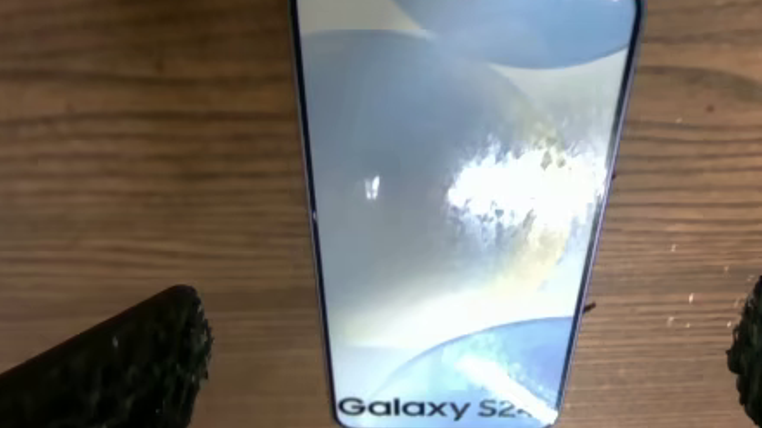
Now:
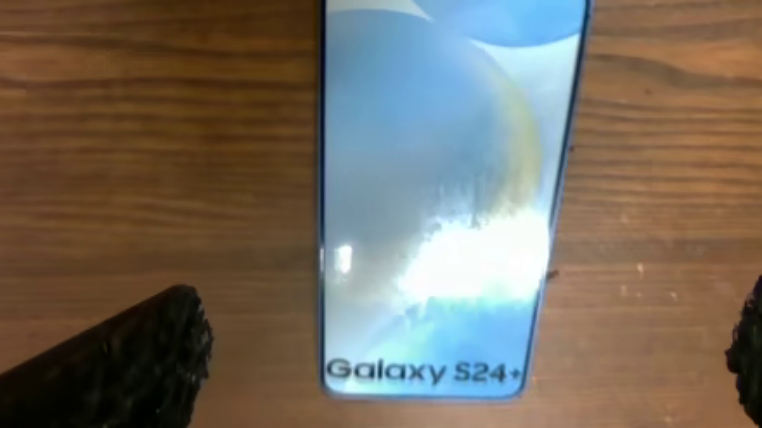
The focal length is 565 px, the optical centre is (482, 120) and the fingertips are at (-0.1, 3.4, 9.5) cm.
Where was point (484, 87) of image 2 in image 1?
[501, 118]
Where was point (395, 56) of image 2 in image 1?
[389, 84]
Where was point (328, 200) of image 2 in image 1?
[322, 236]
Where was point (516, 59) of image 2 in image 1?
[544, 84]
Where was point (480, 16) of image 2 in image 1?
[497, 33]
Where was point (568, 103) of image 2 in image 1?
[610, 129]
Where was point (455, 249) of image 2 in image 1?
[475, 284]
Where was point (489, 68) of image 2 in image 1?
[508, 95]
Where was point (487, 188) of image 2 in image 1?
[510, 228]
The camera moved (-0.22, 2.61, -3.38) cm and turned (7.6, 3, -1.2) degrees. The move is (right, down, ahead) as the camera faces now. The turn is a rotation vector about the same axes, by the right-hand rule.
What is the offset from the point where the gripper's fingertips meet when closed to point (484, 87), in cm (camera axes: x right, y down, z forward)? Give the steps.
Same point in image 1: (501, 118)
Lens distortion: small
With the camera's turn undone = (501, 118) rotated by (-7.6, -3, 1.2) degrees = (471, 193)
Shift in y = 193 - 87 = 106 px
Pixels from centre = 193 - 120 = 73 px
Depth = (focal length · move down - pixels from centre · move ahead) / shift = (565 · 2.61 - 73 · (-3.38)) / 106 = (1474.65 - (-246.74)) / 106 = 1721.39 / 106 = 16.2 cm
Right of the camera = (x - centre x) · depth / focal length = (484 - 482) · 16.2 / 565 = 0.1 cm
Down from the camera = (y - centre y) · depth / focal length = (87 - 120) · 16.2 / 565 = -0.9 cm
Offset = (right, down, depth) - fingertips = (0.1, -0.9, 16.2) - (-0.1, 3.4, 9.5) = (0.2, -4.3, 6.7) cm
Between the fingers? no
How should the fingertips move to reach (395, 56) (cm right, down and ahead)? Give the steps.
Same point in image 1: (389, 84)
Lens distortion: small
With the camera's turn undone = (389, 84) rotated by (-7.6, -3, 1.2) degrees = (358, 157)
Shift in y = 157 - 56 = 101 px
Pixels from centre = 157 - 120 = 37 px
Depth = (focal length · move down - pixels from centre · move ahead) / shift = (565 · 2.61 - 37 · (-3.38)) / 101 = (1474.65 - (-125.06)) / 101 = 1599.71 / 101 = 15.8 cm
Right of the camera = (x - centre x) · depth / focal length = (395 - 482) · 15.8 / 565 = -2.4 cm
Down from the camera = (y - centre y) · depth / focal length = (56 - 120) · 15.8 / 565 = -1.8 cm
Offset = (right, down, depth) - fingertips = (-2.4, -1.8, 15.8) - (-0.1, 3.4, 9.5) = (-2.3, -5.2, 6.3) cm
Between the fingers? no
